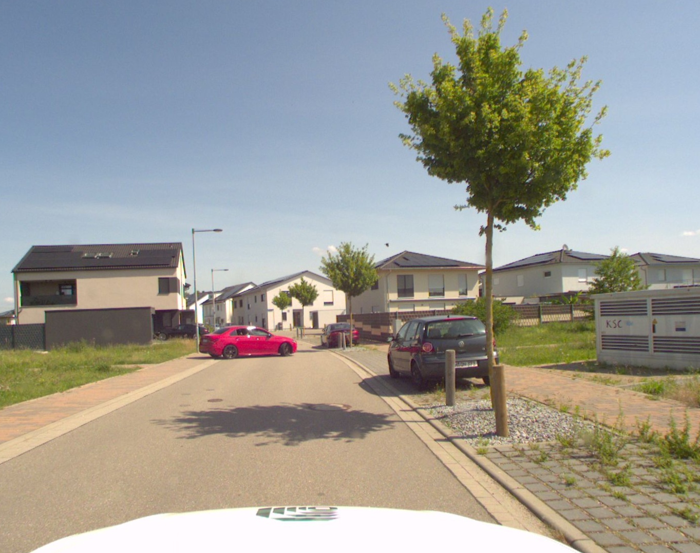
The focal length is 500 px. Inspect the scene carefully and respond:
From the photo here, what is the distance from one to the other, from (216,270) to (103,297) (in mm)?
10230

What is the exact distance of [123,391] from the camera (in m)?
10.2

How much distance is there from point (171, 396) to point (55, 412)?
2368 millimetres

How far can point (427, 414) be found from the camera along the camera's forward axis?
7.67 m

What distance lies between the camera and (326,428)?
676cm

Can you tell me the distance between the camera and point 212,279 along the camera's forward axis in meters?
45.2

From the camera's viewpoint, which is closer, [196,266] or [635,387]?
[635,387]

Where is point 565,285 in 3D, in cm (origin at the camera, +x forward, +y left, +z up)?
(5109, -2032, -108)

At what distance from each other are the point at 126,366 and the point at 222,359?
571cm

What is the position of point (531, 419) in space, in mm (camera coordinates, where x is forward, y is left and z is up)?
(6605, -2288, -1835)

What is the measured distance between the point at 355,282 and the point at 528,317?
1334cm

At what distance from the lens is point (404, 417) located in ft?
24.7

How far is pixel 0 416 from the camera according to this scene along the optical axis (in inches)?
287

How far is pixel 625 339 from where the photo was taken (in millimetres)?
12405

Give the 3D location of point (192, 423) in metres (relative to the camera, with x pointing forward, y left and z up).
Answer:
(7.02, 2.36, -2.15)

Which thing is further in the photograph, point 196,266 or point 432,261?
point 432,261

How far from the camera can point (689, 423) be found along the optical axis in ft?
20.8

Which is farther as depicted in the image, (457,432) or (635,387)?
(635,387)

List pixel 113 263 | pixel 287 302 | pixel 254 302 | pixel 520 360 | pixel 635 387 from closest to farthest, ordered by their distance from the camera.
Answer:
pixel 635 387 < pixel 520 360 < pixel 113 263 < pixel 287 302 < pixel 254 302

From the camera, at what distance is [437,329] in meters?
10.2

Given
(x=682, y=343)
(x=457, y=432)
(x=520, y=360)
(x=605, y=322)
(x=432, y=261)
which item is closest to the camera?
(x=457, y=432)

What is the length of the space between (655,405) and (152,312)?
38424 mm

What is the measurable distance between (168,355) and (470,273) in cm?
3497
